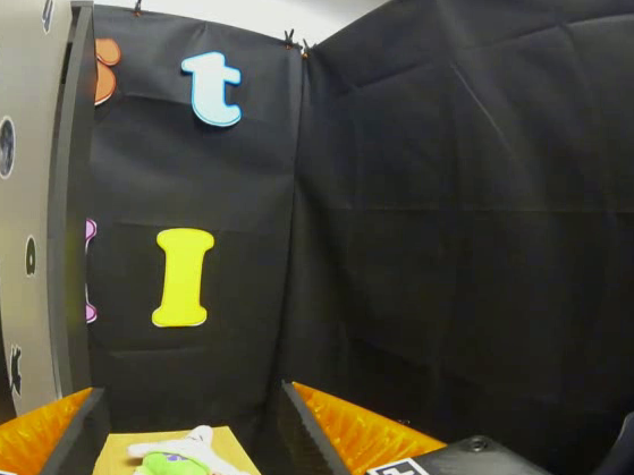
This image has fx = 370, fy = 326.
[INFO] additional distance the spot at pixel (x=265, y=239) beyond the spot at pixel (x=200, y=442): 450 millimeters
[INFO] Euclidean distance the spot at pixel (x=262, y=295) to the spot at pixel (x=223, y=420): 502 millimeters
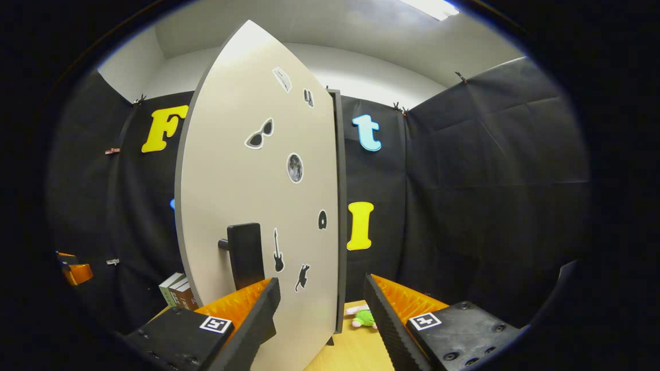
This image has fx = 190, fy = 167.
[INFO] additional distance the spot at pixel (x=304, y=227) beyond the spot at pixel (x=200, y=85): 163 millimeters
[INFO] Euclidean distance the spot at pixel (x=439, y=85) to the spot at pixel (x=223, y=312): 2421 millimeters
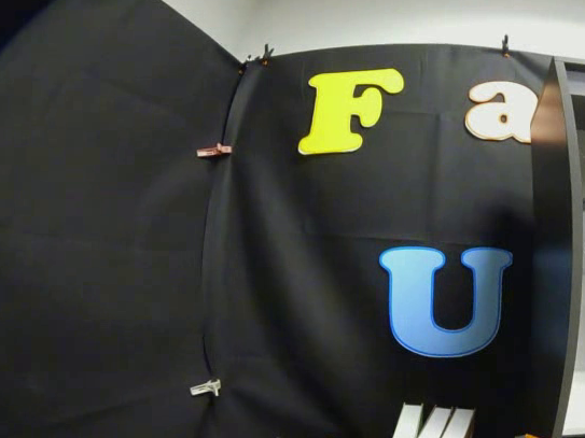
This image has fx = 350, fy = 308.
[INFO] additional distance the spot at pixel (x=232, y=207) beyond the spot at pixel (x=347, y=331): 153 millimeters
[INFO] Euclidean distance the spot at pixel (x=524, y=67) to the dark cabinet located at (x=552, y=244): 748 millimeters
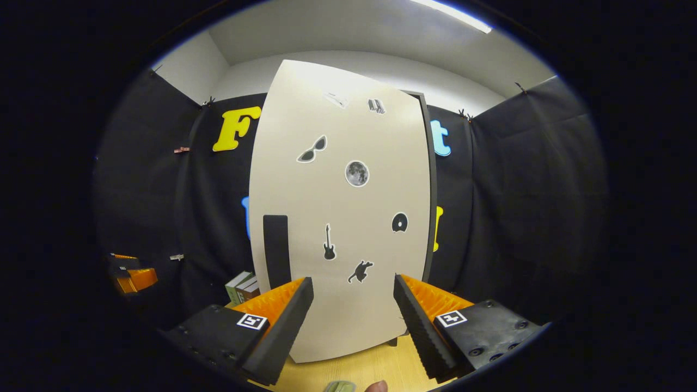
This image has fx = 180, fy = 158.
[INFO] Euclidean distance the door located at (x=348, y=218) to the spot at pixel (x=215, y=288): 822 millimeters
